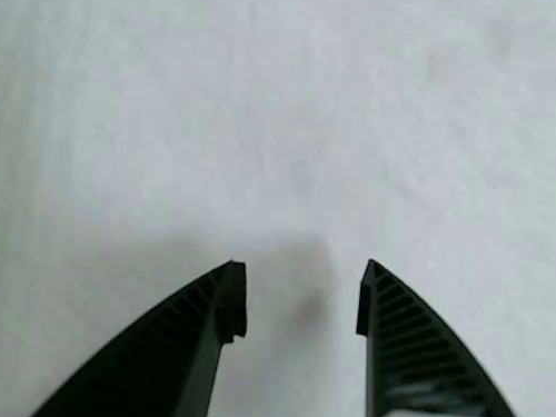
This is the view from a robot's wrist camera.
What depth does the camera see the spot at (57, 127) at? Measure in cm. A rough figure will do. About 15 centimeters.
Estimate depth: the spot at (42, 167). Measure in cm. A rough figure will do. About 15 centimeters from the camera.
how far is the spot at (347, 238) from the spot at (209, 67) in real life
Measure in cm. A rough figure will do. I'd say 7 centimeters.
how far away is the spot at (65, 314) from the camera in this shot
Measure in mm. Approximately 143 millimeters.
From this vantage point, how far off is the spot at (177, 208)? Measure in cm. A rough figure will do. It's about 15 centimeters away.
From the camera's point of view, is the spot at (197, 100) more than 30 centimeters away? no
